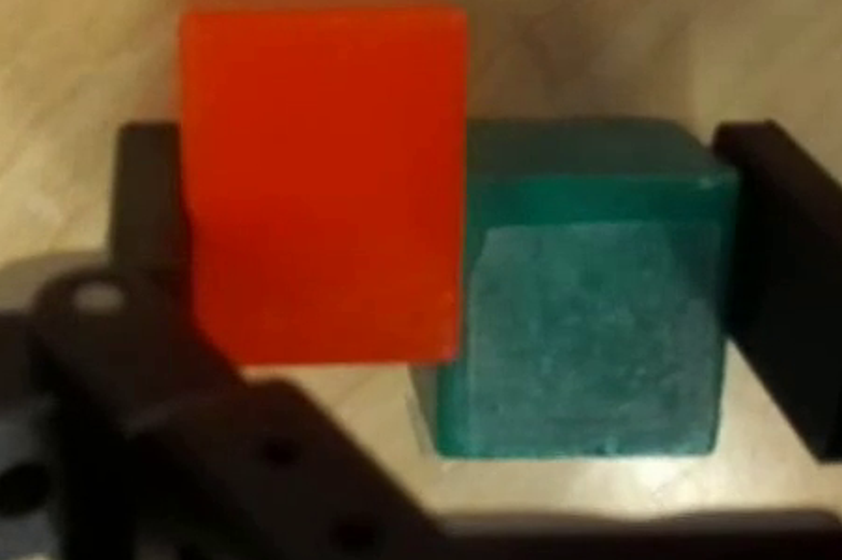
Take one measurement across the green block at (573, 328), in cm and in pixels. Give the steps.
True size ≈ 3.8 cm
Edges: (564, 457), (589, 120)
Apparent size = √((589 - 564)² + (457 - 120)²) = 338 px
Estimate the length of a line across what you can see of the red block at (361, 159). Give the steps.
True size ≈ 2.7 cm
Edges: (182, 159), (463, 159)
Apparent size = 463 - 182 = 281 px
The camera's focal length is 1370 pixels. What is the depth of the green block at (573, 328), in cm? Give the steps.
Distance = focal length × true size / apparent size = 1370 × 3.8 / 338 = 15.4 cm
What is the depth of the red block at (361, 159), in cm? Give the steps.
Distance = focal length × true size / apparent size = 1370 × 2.7 / 281 = 13.2 cm
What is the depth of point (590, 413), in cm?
15.0
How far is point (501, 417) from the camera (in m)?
0.150
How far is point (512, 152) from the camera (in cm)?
15.2
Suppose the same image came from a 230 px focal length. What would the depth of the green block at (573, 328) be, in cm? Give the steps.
Distance = focal length × true size / apparent size = 230 × 3.8 / 338 = 2.6 cm
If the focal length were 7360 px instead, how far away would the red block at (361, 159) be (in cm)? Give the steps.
Distance = focal length × true size / apparent size = 7360 × 2.7 / 281 = 70.7 cm
